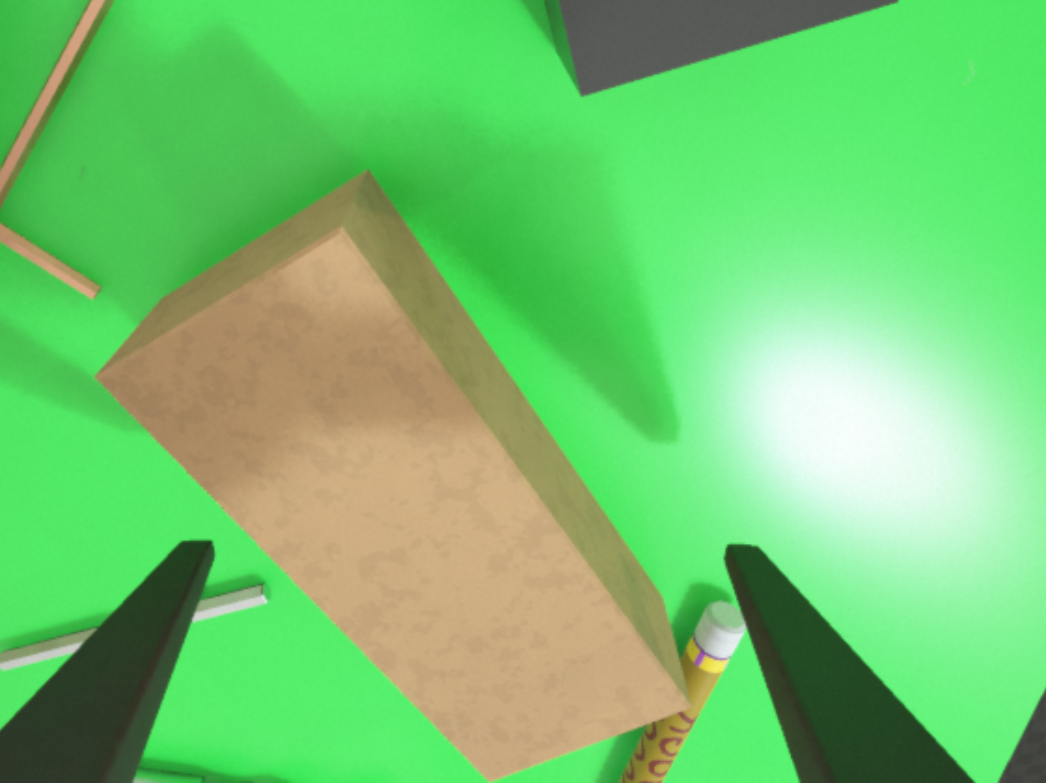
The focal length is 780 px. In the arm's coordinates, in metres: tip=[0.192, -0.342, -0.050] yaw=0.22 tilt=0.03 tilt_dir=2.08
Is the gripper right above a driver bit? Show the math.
Driver bit: pixel (75, 638)
Where the gripper would land: (471, 482)
Gap right in the image ≈ -0.105 m
Gap up in the image ≈ -0.051 m
Image right, in the arm's axes = (cos(yaw), sin(yaw)) = (cos(0.22), sin(0.22)) = (0.976, 0.218)
Image up, in the arm's axes = (-sin(yaw), cos(yaw)) = (-0.218, 0.976)
Move = gap right · image right + gap up · image up = -0.105 · (0.976, 0.218) + (-0.051) · (-0.218, 0.976) = (-0.091, -0.073) m
New position = tip + move = (0.192, -0.342) + (-0.091, -0.073) = (0.101, -0.415) m
Length of the move = √((-0.091)² + (-0.073)²) = 0.117 m
Lined up (within 0.02 m)? 0.117 ≥ 0.02, so no
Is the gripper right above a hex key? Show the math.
Hex key: pixel (55, 94)
Where the gripper would land: (471, 482)
Gap right in the image ≈ -0.076 m
Gap up in the image ≈ 0.089 m
Image right, in the arm's axes = (cos(yaw), sin(yaw)) = (cos(0.22), sin(0.22)) = (0.976, 0.218)
Image up, in the arm's axes = (-sin(yaw), cos(yaw)) = (-0.218, 0.976)
Move = gap right · image right + gap up · image up = -0.076 · (0.976, 0.218) + 0.089 · (-0.218, 0.976) = (-0.094, 0.070) m
New position = tip + move = (0.192, -0.342) + (-0.094, 0.070) = (0.098, -0.272) m
Length of the move = √((-0.094)² + 0.070²) = 0.117 m
Lined up (within 0.02 m)? 0.117 ≥ 0.02, so no
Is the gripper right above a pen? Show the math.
Pen: pixel (700, 677)
Where the gripper would land: (471, 482)
Gap right in the image ≈ 0.060 m
Gap up in the image ≈ -0.054 m
Image right, in the arm's axes = (cos(yaw), sin(yaw)) = (cos(0.22), sin(0.22)) = (0.976, 0.218)
Image up, in the arm's axes = (-sin(yaw), cos(yaw)) = (-0.218, 0.976)
Move = gap right · image right + gap up · image up = 0.060 · (0.976, 0.218) + (-0.054) · (-0.218, 0.976) = (0.070, -0.040) m
New position = tip + move = (0.192, -0.342) + (0.070, -0.040) = (0.262, -0.382) m
Length of the move = √(0.070² + (-0.040)²) = 0.081 m
Lined up (within 0.02 m)? 0.081 ≥ 0.02, so no
